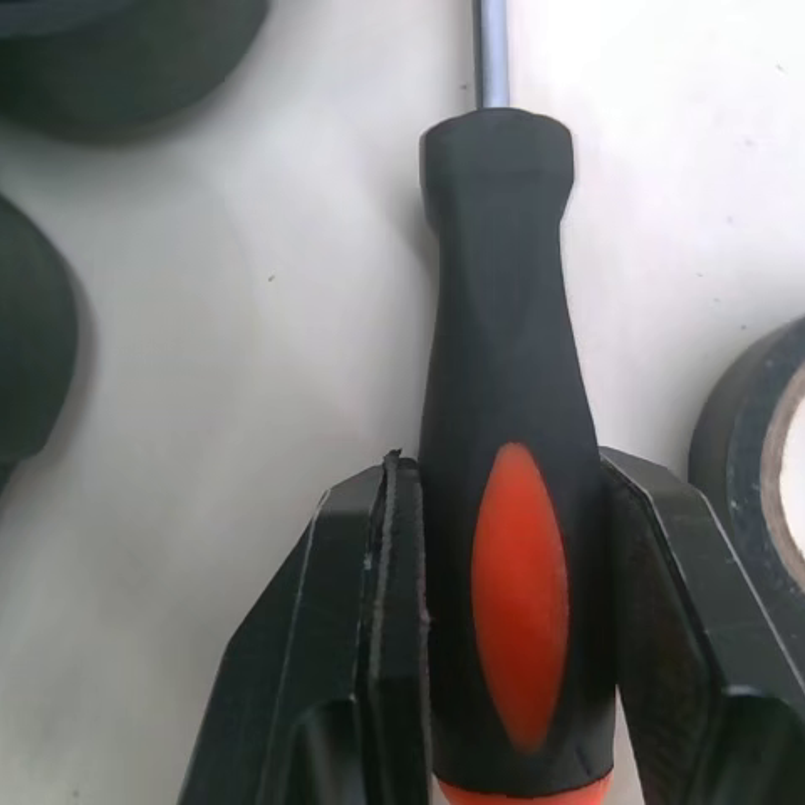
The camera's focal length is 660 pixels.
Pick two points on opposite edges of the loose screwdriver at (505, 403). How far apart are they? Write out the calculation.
Physical size ≈ 2.1 cm
Endpoints: (425, 407), (586, 400)
Size in pixels = √((586 − 425)² + (407 − 400)²) = 161 px
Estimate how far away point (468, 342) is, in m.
0.085
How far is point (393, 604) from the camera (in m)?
0.064
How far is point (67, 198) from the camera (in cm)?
10.4
